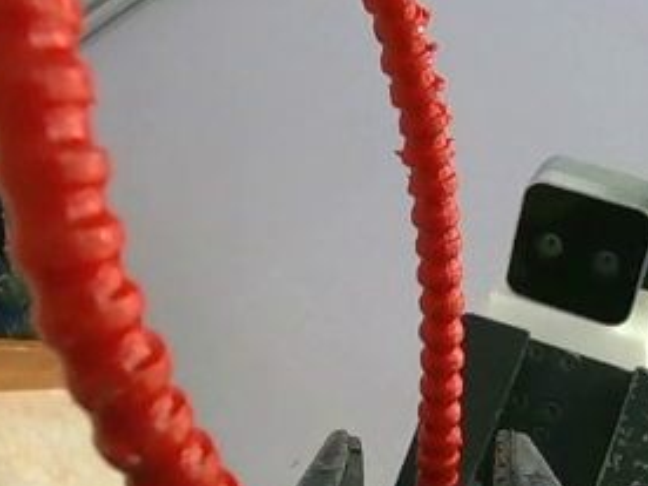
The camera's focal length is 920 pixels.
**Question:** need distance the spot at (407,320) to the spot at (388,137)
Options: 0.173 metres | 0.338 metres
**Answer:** 0.173 metres

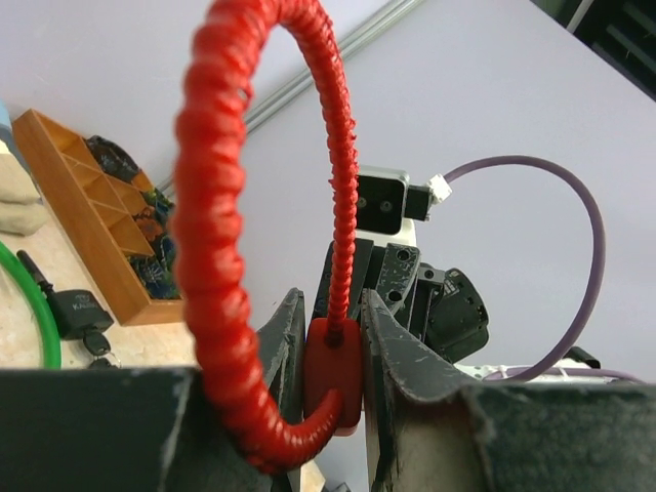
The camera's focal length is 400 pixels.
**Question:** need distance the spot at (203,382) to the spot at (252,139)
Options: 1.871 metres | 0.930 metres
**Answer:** 0.930 metres

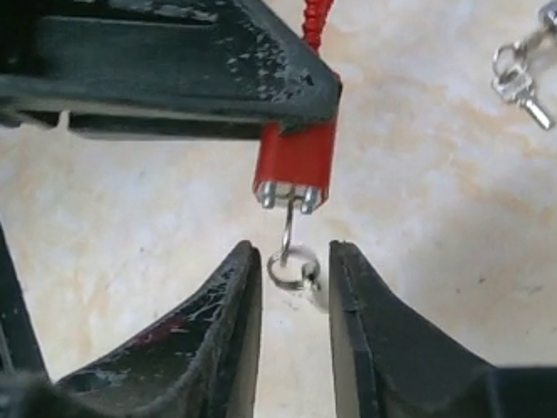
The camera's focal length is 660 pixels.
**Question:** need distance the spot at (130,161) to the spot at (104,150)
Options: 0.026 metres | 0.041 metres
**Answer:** 0.026 metres

